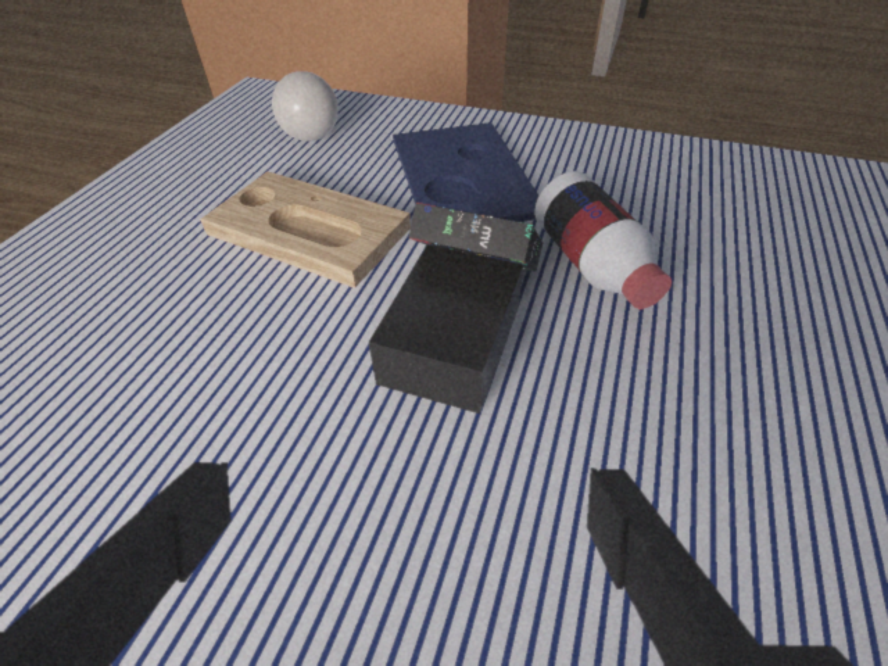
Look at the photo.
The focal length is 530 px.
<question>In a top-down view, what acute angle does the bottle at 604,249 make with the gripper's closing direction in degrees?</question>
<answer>around 68°</answer>
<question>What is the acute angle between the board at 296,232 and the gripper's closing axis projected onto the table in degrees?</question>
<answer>around 27°</answer>
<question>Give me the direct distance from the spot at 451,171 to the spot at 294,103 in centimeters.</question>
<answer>around 17 cm</answer>
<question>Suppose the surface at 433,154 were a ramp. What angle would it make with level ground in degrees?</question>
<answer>around 0°</answer>
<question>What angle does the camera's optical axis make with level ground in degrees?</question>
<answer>around 47°</answer>
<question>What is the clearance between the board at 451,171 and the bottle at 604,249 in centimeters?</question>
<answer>around 2 cm</answer>
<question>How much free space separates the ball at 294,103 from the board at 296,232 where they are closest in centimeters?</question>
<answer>around 7 cm</answer>
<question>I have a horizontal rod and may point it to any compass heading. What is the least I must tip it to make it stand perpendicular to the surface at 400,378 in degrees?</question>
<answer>around 0°</answer>
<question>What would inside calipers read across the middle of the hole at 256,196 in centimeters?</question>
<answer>around 3 cm</answer>
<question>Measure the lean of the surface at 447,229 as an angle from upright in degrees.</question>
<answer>around 43°</answer>
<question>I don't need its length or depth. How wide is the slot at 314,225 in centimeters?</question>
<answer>around 4 cm</answer>
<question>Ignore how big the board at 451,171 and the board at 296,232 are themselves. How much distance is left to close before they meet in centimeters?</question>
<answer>around 1 cm</answer>
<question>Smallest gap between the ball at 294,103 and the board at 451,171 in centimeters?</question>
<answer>around 6 cm</answer>
